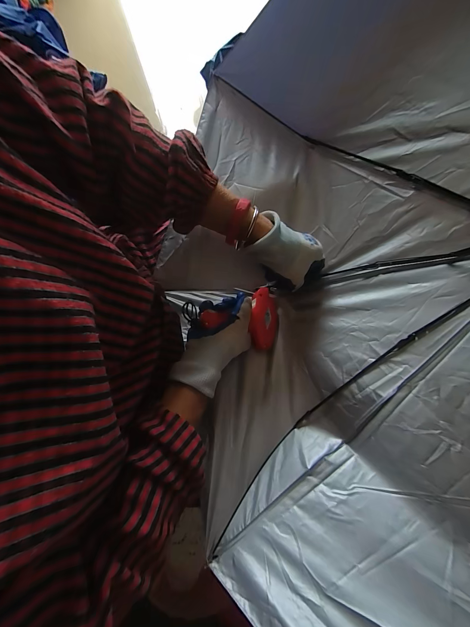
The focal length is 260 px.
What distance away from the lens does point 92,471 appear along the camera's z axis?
17.7 cm

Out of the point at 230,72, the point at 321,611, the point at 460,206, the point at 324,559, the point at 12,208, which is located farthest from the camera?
the point at 230,72

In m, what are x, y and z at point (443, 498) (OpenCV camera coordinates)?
(0.199, 0.176, 0.245)

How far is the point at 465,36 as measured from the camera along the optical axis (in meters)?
0.315

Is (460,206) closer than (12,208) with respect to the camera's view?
No

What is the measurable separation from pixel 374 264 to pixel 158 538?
1.300 ft

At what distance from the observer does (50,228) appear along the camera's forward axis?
0.598ft

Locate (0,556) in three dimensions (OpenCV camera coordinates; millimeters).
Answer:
(-119, 123, 131)

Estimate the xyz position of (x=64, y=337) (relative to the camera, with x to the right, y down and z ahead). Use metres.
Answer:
(-0.116, 0.017, 0.176)

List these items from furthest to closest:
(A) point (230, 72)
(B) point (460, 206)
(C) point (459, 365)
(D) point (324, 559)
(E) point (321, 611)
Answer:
(A) point (230, 72) > (B) point (460, 206) > (C) point (459, 365) > (D) point (324, 559) > (E) point (321, 611)

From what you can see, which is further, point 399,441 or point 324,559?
point 399,441

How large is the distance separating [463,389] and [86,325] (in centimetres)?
36.2

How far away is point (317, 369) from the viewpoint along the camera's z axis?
0.357 meters

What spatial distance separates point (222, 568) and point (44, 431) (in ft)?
0.793

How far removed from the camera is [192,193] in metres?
0.285

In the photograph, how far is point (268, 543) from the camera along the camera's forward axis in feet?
0.887

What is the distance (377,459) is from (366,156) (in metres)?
0.406

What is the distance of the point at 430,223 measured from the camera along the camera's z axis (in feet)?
1.084

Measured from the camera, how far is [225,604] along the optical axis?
0.459 metres

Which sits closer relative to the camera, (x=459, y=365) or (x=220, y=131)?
(x=459, y=365)

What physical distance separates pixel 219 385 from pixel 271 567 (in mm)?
199

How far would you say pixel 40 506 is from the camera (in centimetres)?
14.9

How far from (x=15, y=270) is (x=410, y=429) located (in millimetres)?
372
